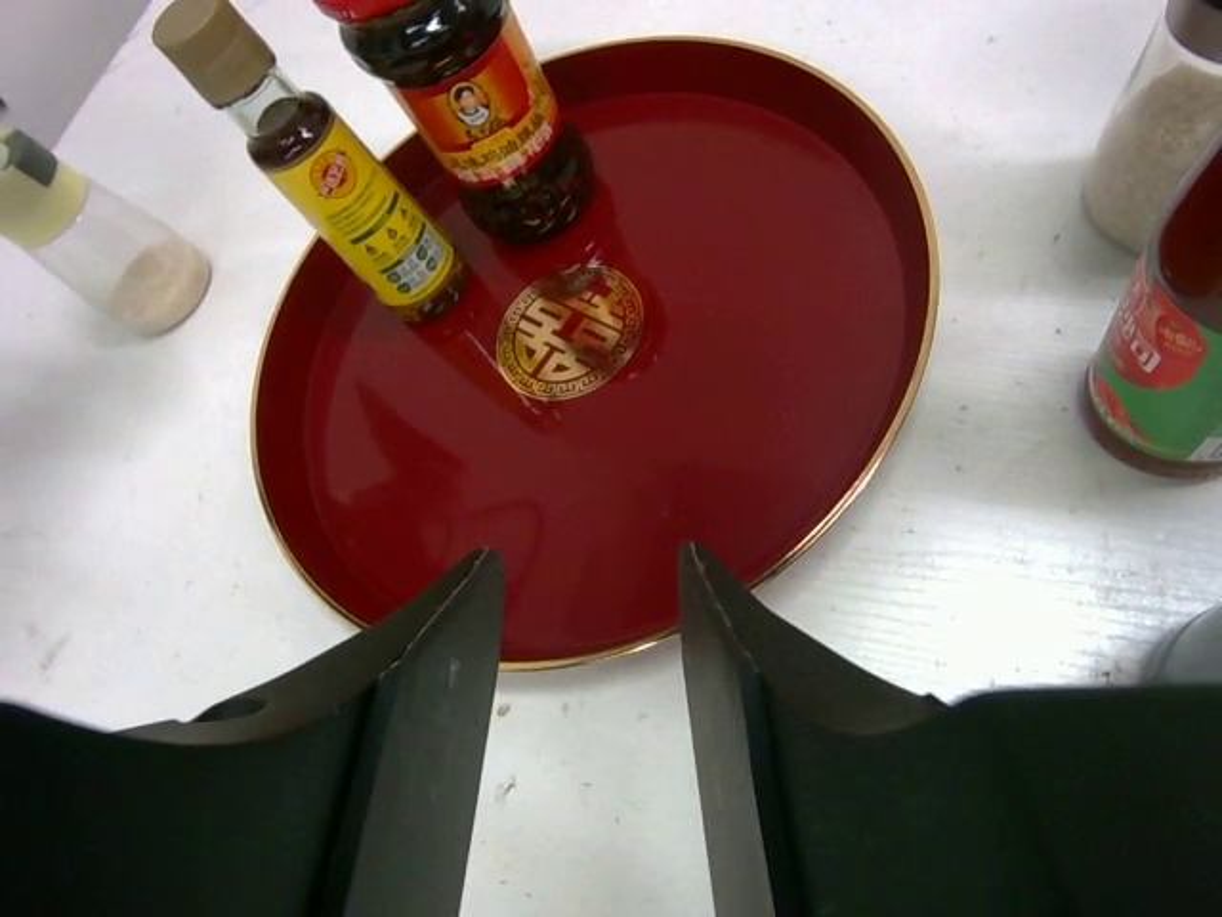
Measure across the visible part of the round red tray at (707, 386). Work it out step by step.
Real size ≈ 29.1 cm
Opposite edges: (280, 535), (914, 171)
Size in the image = sqrt((914 - 280)^2 + (535 - 171)^2) = 731 px
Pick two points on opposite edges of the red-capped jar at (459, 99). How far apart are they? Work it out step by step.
Real size ≈ 5.4 cm
Opposite edges: (418, 130), (529, 48)
Size in the image = sqrt((529 - 418)^2 + (130 - 48)^2) = 138 px
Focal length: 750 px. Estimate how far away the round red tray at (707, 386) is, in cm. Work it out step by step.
Distance from the camera = focal length * real size / size in the image = 750 * 29.1 / 731 = 29.9 cm
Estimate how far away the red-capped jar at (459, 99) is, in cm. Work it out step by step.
Distance from the camera = focal length * real size / size in the image = 750 * 5.4 / 138 = 29.3 cm
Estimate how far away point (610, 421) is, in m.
0.308
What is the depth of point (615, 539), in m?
0.286
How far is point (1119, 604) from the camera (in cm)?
22.7
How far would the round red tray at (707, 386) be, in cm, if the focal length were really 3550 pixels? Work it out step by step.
Distance from the camera = focal length * real size / size in the image = 3550 * 29.1 / 731 = 141.3 cm
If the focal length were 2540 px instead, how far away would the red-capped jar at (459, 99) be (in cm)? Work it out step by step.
Distance from the camera = focal length * real size / size in the image = 2540 * 5.4 / 138 = 99.4 cm
